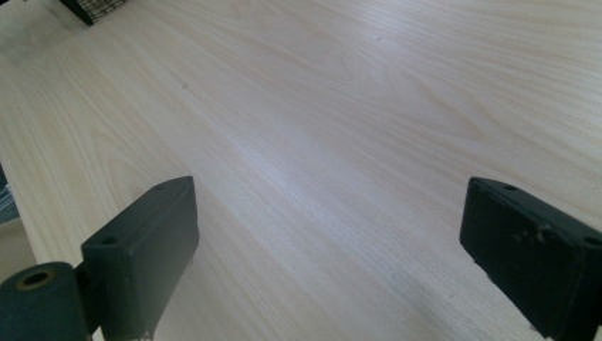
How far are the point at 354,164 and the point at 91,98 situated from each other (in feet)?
0.798

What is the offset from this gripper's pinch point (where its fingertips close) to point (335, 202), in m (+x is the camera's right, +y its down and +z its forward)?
(0.011, 0.011, 0.059)

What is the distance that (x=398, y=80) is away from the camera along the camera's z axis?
0.692ft

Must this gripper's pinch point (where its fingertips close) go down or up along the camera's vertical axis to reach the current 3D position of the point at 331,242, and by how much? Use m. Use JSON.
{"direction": "down", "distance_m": 0.031}

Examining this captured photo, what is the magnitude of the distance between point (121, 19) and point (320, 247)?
0.347 m

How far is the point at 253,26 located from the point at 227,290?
9.00 inches

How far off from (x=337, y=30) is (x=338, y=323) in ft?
0.710

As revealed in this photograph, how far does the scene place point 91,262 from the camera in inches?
2.38

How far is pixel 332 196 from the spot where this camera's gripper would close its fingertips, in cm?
6.3

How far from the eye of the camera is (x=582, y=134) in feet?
0.538

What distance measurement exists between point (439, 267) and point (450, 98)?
0.108 m

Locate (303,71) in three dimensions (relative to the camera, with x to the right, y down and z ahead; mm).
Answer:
(2, -75, 235)

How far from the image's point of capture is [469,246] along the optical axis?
0.319ft

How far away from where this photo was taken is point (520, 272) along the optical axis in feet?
0.251

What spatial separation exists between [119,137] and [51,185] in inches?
2.30

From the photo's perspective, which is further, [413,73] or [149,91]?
[149,91]

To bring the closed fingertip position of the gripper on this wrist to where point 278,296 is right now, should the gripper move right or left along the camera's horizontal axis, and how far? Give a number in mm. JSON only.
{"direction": "left", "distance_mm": 19}

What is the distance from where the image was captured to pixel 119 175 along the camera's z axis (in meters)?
0.216

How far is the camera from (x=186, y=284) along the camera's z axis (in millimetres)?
163

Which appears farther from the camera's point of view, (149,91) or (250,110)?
(149,91)

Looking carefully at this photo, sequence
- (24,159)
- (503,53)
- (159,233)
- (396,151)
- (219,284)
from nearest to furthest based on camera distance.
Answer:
1. (159,233)
2. (219,284)
3. (396,151)
4. (503,53)
5. (24,159)

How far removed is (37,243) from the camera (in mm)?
200

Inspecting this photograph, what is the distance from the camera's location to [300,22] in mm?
270

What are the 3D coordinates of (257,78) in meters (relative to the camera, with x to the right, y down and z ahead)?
(-0.033, -0.071, 0.240)

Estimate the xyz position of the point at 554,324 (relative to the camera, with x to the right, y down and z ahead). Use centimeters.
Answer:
(5.6, 3.4, 6.7)

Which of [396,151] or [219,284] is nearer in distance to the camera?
[219,284]

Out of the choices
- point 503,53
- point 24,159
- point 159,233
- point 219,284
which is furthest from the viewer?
point 24,159
